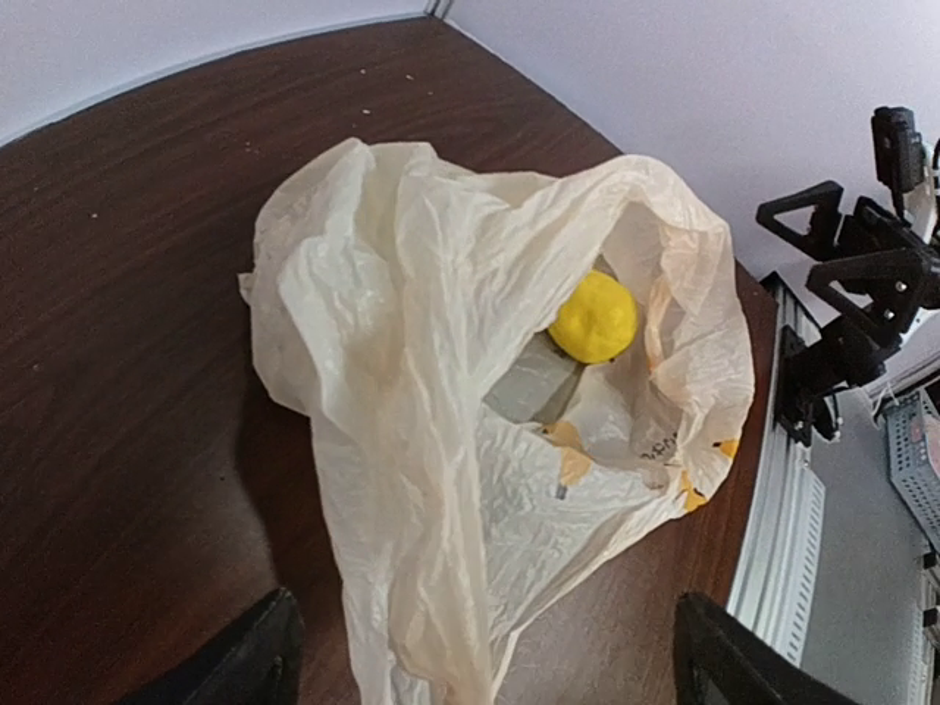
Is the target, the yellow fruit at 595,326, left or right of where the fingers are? Right.
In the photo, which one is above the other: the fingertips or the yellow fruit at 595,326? The yellow fruit at 595,326.
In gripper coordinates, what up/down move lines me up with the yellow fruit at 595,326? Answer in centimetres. Down: 3.3 cm.
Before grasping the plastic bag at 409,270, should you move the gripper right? No.
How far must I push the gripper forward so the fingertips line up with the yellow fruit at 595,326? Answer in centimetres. 27.4 cm.
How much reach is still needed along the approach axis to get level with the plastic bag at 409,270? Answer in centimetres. 11.2 cm.
